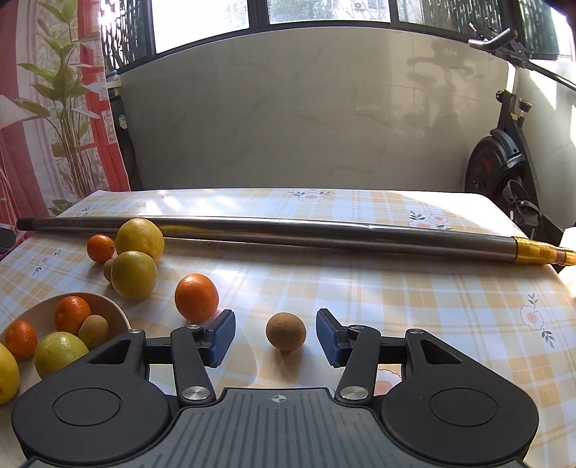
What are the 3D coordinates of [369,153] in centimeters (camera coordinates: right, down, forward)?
(48.0, -50.0, 124.3)

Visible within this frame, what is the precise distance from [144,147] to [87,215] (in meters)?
1.33

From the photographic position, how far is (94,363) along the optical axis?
0.06 metres

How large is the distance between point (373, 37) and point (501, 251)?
1.25 meters

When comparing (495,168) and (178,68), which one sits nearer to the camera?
(495,168)

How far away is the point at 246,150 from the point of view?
140.6 centimetres

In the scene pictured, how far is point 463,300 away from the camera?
0.19m

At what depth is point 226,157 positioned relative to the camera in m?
1.46

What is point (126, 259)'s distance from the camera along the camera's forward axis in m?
0.22

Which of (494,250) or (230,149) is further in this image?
(230,149)

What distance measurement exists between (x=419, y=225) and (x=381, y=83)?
3.635ft

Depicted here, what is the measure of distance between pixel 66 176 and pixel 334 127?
3.994 feet

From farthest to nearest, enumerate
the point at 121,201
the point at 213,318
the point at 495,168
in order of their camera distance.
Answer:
1. the point at 495,168
2. the point at 121,201
3. the point at 213,318

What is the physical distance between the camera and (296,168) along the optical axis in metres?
1.39

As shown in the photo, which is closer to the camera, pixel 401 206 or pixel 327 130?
pixel 401 206

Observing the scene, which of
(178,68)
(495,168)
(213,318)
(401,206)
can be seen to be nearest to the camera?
(213,318)

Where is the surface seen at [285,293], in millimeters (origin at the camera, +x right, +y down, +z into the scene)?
(9, 36, 230)

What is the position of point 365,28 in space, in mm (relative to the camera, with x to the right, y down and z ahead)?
(425, -1057, 888)

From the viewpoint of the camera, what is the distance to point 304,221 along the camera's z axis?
274mm

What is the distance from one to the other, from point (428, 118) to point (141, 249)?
136.8 centimetres

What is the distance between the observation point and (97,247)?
0.28m

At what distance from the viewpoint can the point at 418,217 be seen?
0.32 metres

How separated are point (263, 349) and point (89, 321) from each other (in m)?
0.14
